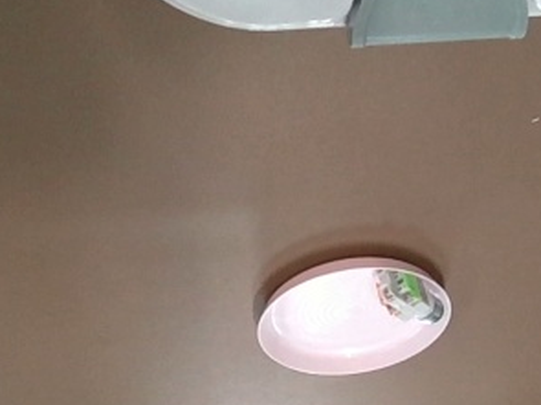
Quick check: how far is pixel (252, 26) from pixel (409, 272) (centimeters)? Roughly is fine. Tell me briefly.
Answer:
Just about 40 centimeters.
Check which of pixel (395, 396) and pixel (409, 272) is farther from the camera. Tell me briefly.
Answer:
The more distant is pixel (395, 396).
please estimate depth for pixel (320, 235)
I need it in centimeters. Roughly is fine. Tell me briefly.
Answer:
That's 59 centimeters.
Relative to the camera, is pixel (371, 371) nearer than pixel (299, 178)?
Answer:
no
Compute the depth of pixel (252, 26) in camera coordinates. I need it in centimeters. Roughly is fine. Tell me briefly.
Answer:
Around 26 centimeters.
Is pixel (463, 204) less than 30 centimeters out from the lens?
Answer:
no
